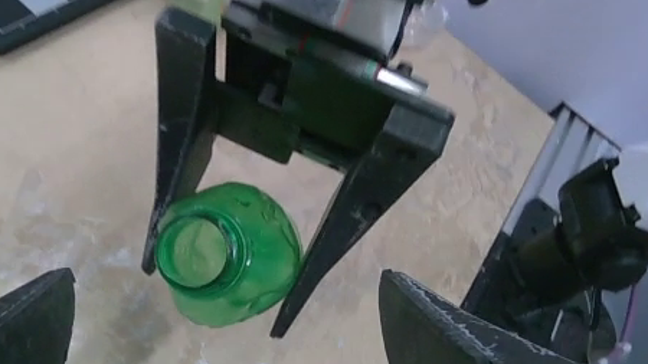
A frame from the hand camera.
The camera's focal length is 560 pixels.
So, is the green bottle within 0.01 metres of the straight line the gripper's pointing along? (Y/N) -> N
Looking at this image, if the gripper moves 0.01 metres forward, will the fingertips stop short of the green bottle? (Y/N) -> Y
